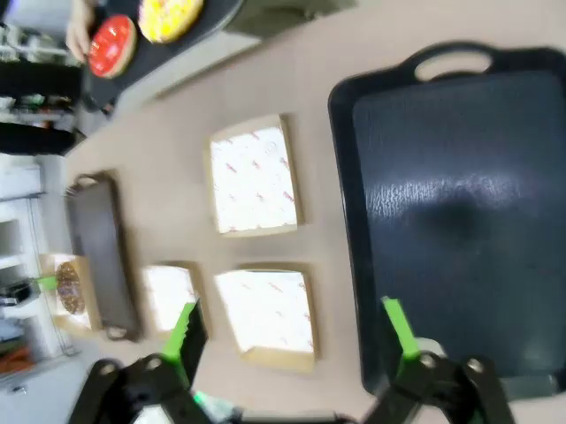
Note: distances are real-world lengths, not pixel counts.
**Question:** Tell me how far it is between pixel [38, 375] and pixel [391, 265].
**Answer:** Going straight from pixel [38, 375] to pixel [391, 265] covers 3909 mm.

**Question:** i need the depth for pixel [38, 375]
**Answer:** Looking through the camera, pixel [38, 375] is about 2447 mm away.

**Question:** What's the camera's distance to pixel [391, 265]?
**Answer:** Measured from the camera, pixel [391, 265] is 347 mm away.

